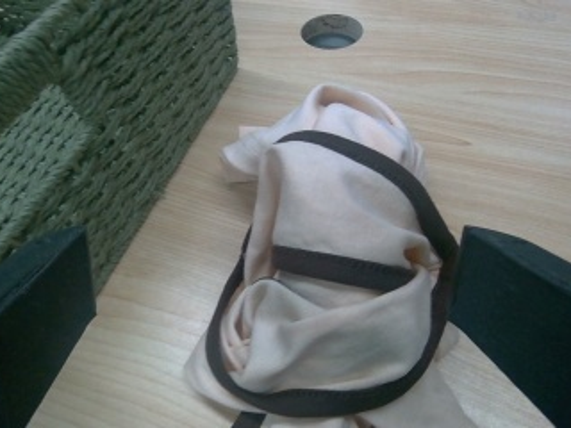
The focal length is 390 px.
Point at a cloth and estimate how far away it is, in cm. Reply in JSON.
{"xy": [316, 334], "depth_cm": 12.2}
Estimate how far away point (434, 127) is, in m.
0.248
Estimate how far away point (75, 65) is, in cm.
15.9
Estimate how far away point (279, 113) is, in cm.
27.3
